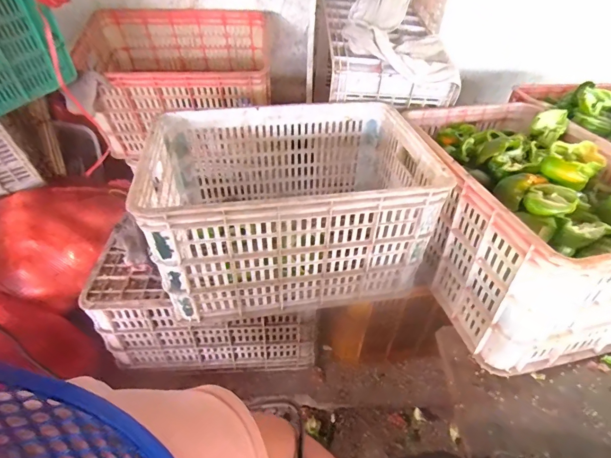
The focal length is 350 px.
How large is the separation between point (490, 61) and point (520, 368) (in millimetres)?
1249

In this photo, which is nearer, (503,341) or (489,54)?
(503,341)

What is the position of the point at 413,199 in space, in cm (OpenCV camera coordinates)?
(17.4, -4.7, 56.3)

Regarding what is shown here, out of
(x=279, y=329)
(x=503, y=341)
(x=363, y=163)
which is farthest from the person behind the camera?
(x=363, y=163)

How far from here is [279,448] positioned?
32.2 cm

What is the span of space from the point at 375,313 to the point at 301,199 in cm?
45.4

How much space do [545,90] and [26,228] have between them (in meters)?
1.408

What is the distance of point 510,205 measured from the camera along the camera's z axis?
1.901ft

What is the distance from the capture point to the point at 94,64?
999 mm

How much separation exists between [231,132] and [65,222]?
563 mm

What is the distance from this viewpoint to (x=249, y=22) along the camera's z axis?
1.106 m

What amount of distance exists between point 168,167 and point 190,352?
1.461ft

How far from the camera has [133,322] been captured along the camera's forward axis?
76.1cm

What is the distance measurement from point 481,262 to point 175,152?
648 millimetres

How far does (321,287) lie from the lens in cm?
67.9

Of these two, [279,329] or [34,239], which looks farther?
[34,239]

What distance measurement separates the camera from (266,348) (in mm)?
861

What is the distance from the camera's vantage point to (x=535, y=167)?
2.025 feet

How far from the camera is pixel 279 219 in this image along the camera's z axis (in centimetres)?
54.4

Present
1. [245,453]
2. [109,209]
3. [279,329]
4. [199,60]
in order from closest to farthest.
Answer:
[245,453]
[279,329]
[109,209]
[199,60]

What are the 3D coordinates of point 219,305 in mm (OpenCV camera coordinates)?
(-164, 146, 668)

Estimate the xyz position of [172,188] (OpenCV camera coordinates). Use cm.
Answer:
(-28.5, -8.7, 75.2)

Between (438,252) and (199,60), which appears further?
(199,60)
